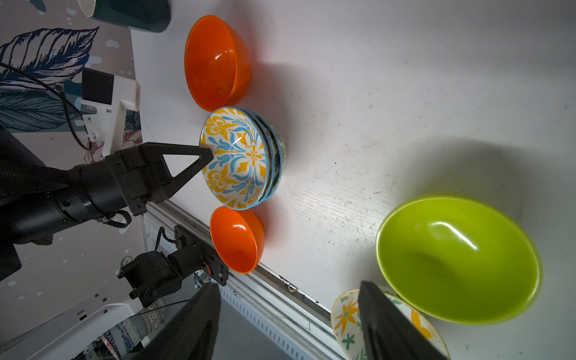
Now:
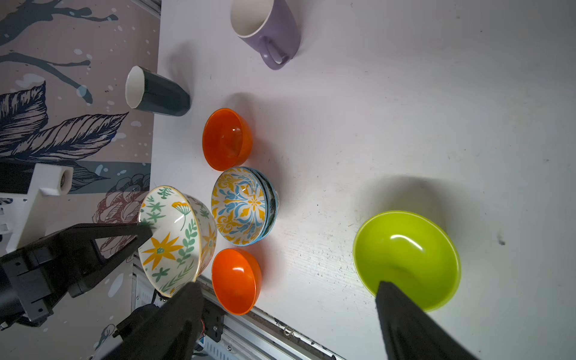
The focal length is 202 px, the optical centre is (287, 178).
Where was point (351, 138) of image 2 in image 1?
[397, 68]
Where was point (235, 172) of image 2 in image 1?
[227, 114]
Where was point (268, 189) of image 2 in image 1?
[270, 140]
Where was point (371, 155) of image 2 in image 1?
[424, 97]
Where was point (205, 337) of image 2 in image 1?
[212, 280]
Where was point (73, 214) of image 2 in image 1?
[62, 154]
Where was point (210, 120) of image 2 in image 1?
[192, 34]
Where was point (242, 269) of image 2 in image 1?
[243, 227]
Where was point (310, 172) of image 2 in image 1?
[329, 118]
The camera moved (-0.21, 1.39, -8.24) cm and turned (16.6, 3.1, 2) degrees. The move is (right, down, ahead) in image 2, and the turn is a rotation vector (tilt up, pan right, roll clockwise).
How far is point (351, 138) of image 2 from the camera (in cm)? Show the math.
Match in image 1: (397, 68)
Lens distortion: small, but non-square pixels can throw off triangulation
Depth ≈ 31.7 cm
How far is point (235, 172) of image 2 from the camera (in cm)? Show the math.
Match in image 1: (227, 114)
Lens distortion: small
Corrected for the turn = (227, 114) rotated by (-16.6, -3.1, -2) degrees = (217, 176)
Disparity in x = 217 − 235 = -18 px
Pixels from centre = 217 − 287 = -70 px
Depth = (focal length × move right − pixels from centre × move ahead) / disparity = (202 × (-0.21) − (-70) × (-8.24)) / (-18) = (-42.42 − 576.8) / (-18) = -619.22 / (-18) = 34.4 cm
